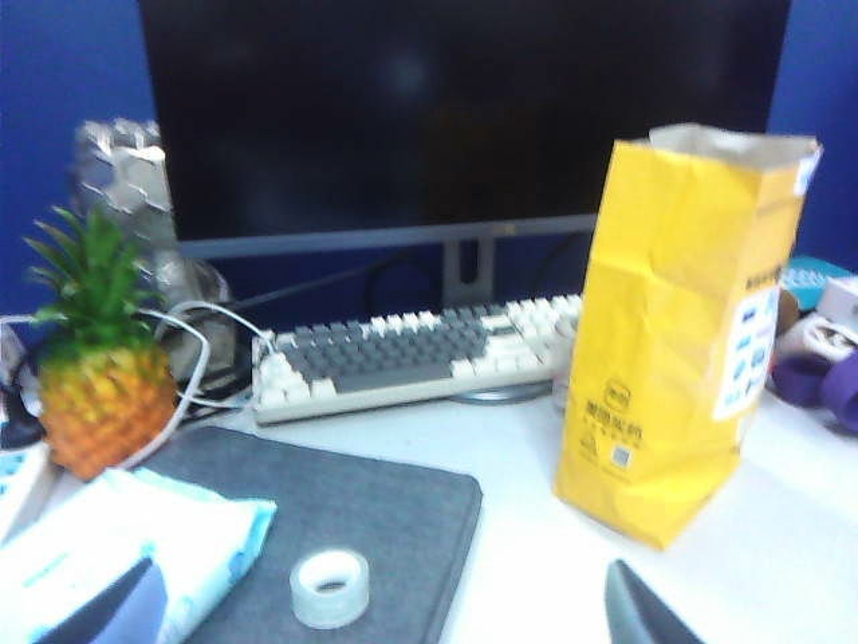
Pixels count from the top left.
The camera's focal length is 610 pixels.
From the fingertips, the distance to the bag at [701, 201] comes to 32 centimeters.
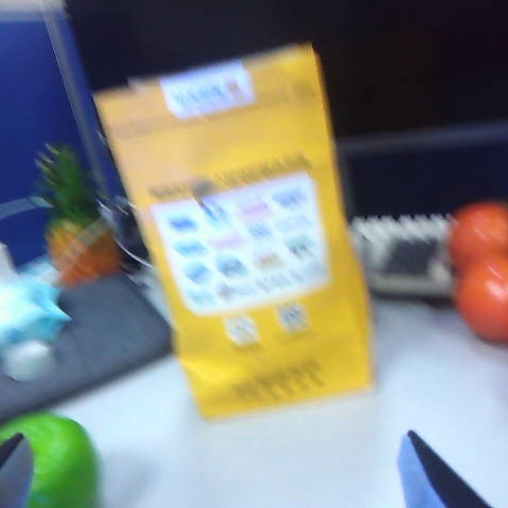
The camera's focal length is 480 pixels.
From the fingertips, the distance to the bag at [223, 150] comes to 25 centimeters.
